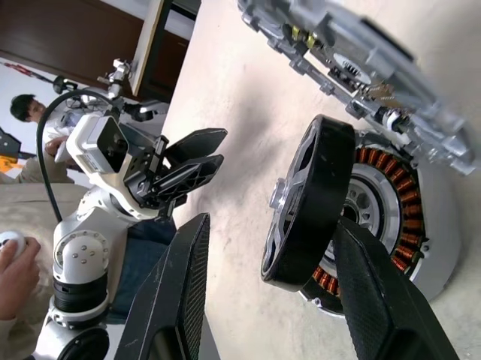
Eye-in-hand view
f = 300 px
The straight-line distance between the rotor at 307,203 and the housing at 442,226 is 2.9 inches.
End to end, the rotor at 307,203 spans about 2.3 inches.
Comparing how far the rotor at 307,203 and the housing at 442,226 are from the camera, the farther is the housing.
